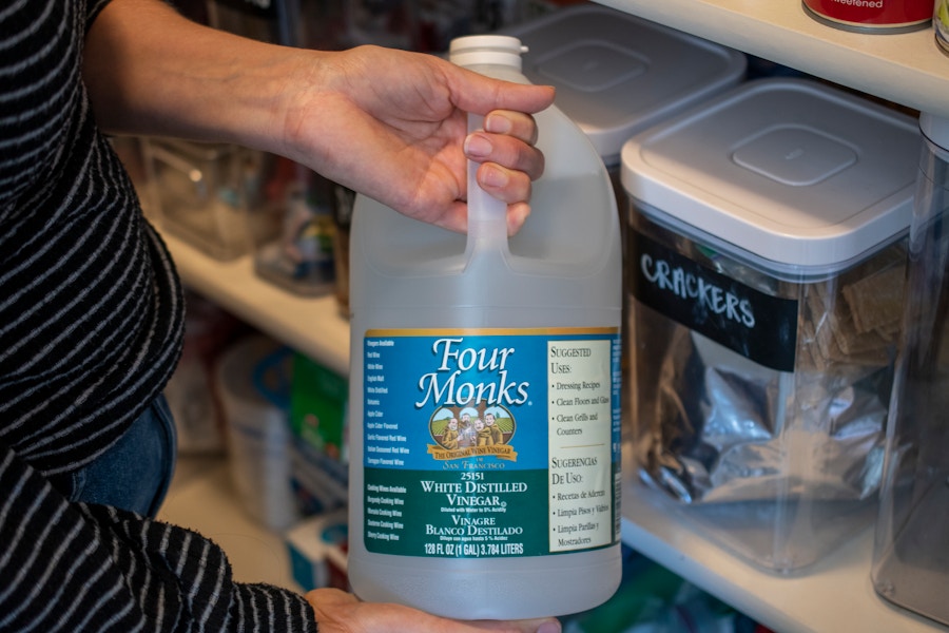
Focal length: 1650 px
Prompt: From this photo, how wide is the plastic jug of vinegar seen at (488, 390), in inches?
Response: 5.6 in

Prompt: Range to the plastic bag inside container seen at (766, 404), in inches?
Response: 36.7 in

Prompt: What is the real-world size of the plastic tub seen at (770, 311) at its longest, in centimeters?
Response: 27.6 cm

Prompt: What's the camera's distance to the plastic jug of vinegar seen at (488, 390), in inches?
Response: 33.8 in

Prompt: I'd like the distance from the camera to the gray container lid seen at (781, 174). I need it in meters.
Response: 0.916 m

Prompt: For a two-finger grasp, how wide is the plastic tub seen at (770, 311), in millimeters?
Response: 148 mm

